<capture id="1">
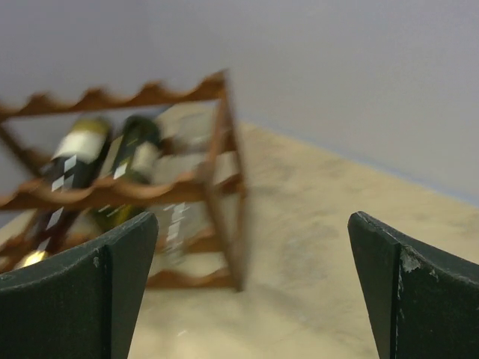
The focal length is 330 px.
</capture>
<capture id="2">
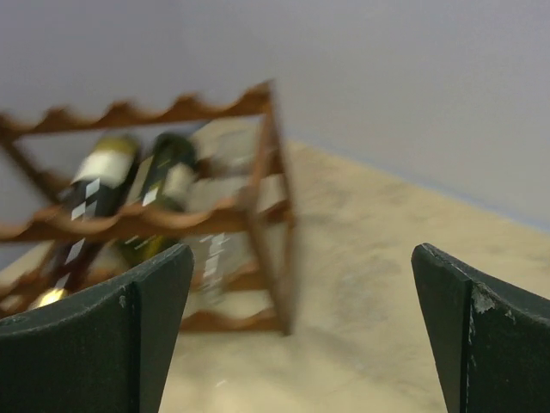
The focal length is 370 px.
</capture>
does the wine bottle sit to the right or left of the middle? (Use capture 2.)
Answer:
Left.
